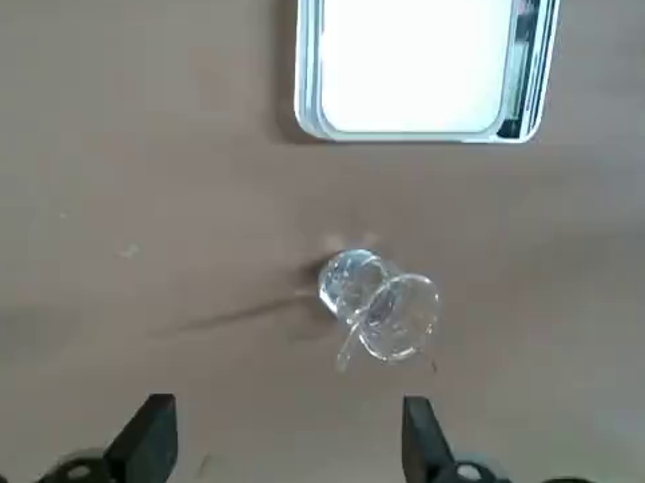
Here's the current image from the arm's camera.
Given the point at (74,194) and the point at (238,383), return the one farther from the camera.
The point at (238,383)
Distance of the point at (466,256) from the lens?
16.8 inches
Less than 20 inches from the camera: is that where the point at (369,150) is?
Yes
Work out how far the point at (482,31) is from the camera's viewpoint.
13.3 inches
Could you estimate how far the point at (303,44) is from the camera?
11.8 inches
